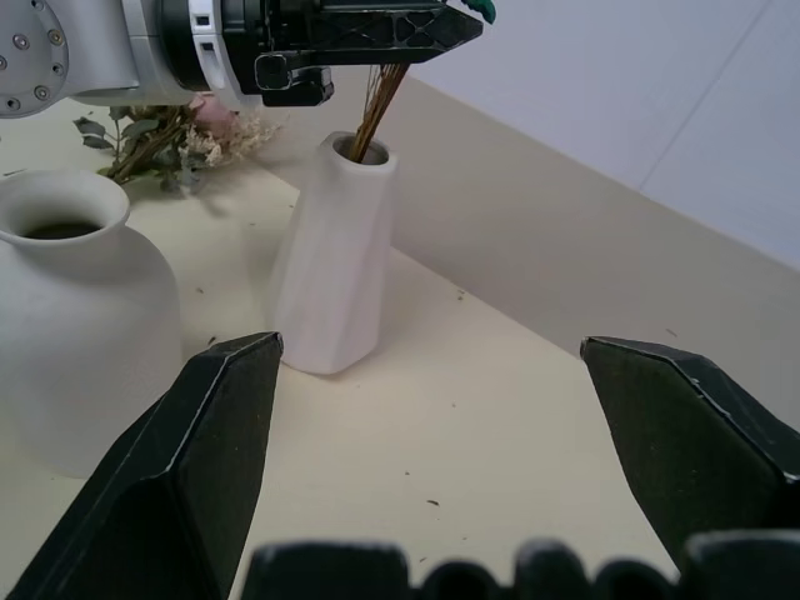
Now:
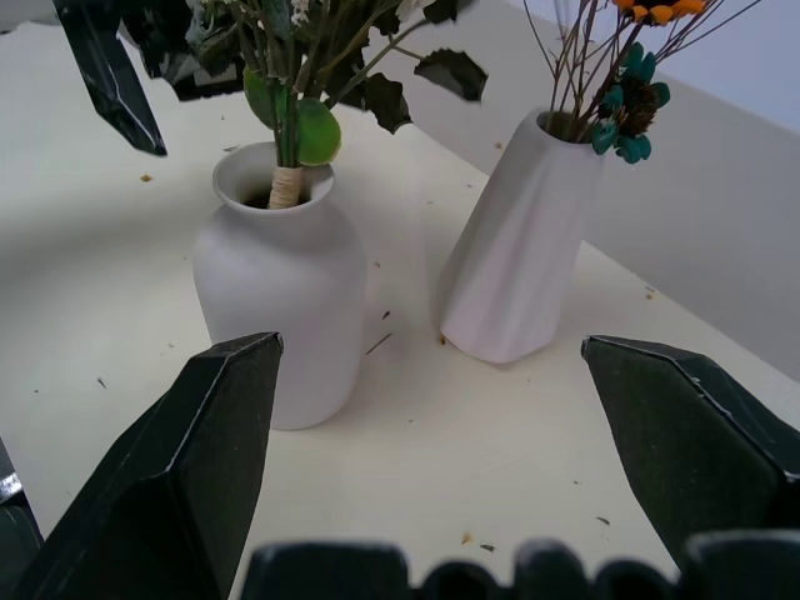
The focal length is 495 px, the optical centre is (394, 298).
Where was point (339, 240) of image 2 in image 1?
[142, 267]
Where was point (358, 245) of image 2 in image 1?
[165, 271]
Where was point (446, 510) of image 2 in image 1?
[289, 525]
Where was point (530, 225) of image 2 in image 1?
[340, 240]
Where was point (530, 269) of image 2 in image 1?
[345, 281]
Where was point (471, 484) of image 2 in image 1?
[312, 494]
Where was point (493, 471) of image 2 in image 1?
[331, 478]
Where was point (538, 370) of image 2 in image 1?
[367, 376]
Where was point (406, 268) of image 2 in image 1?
[230, 291]
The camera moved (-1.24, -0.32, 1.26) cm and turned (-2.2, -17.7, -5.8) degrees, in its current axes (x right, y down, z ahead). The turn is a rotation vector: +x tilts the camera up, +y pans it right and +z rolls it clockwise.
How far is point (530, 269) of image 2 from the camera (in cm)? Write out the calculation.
Same point in image 1: (345, 281)
Lens distortion: small
Without the rotation = (345, 281) rotated by (2.2, 17.7, 5.8) degrees = (502, 264)
Parallax in x = 502 - 530 = -28 px
Pixels from centre = 502 - 394 = 108 px
Depth = (focal length × move right - pixels from centre × move ahead) / parallax = (495 × (-1.24) - 108 × 1.26) / (-28) = (-613.8 - 136.08) / (-28) = -749.88 / (-28) = 26.8 cm
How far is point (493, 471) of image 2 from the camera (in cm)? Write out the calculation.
Same point in image 1: (331, 478)
Lens distortion: small
Without the rotation = (331, 478) rotated by (2.2, 17.7, 5.8) degrees = (468, 458)
Parallax in x = 468 - 493 = -25 px
Pixels from centre = 468 - 394 = 74 px
Depth = (focal length × move right - pixels from centre × move ahead) / parallax = (495 × (-1.24) - 74 × 1.26) / (-25) = (-613.8 - 93.24) / (-25) = -707.04 / (-25) = 28.3 cm
